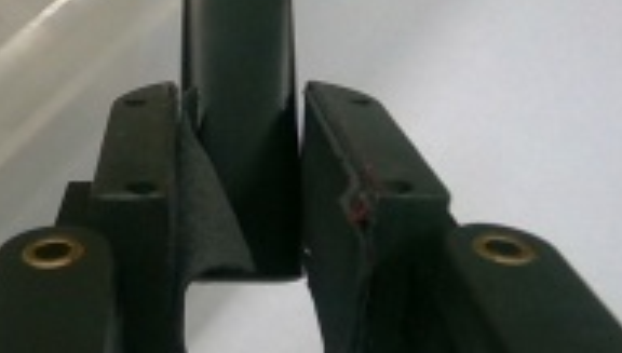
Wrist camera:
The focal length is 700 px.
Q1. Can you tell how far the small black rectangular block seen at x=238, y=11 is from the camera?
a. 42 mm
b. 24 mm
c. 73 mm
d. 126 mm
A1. d

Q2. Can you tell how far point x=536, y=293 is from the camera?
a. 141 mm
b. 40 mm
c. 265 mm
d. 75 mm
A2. d

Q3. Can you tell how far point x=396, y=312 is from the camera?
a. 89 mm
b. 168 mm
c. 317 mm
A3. a

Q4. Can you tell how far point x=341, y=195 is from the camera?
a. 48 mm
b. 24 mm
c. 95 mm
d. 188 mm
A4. c

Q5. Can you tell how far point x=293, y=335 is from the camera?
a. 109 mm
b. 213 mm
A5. b

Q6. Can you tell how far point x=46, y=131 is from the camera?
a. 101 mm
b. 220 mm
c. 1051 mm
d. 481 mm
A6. b

